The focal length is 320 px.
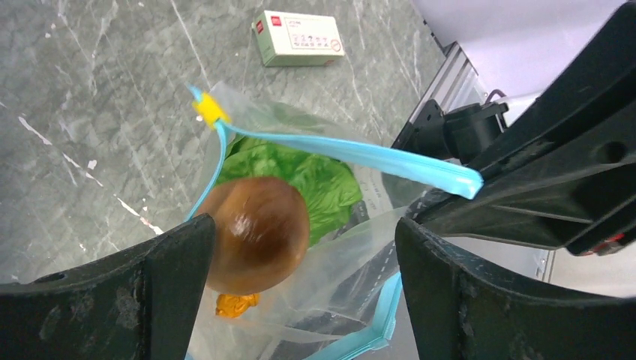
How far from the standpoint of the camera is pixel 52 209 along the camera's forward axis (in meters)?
0.27

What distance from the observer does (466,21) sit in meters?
0.64

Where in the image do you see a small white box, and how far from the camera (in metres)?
[297,37], 0.403 metres

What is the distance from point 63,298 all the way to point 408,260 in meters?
0.11

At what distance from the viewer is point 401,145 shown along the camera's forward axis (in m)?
0.53

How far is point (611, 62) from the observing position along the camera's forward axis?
4.81 inches

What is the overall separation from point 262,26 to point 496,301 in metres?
0.41

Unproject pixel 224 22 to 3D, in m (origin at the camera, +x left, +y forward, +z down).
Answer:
(0.112, 0.389, -0.193)

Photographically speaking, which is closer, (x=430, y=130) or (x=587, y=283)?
(x=430, y=130)

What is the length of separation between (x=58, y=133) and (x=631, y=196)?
1.281 feet

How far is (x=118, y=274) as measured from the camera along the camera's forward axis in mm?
79

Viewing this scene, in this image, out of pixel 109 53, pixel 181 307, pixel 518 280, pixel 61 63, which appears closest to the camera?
pixel 518 280

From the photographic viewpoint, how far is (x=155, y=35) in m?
0.34

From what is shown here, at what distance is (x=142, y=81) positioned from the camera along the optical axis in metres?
0.33

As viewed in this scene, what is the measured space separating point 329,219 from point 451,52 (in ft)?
1.94

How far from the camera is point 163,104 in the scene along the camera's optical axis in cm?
33.5

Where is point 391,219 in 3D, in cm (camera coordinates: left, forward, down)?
(-4.1, 18.0, 2.1)

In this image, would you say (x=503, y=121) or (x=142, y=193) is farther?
(x=503, y=121)

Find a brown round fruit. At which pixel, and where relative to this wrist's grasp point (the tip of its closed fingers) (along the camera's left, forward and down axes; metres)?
(255, 229), offset (0.026, 0.017, 0.007)
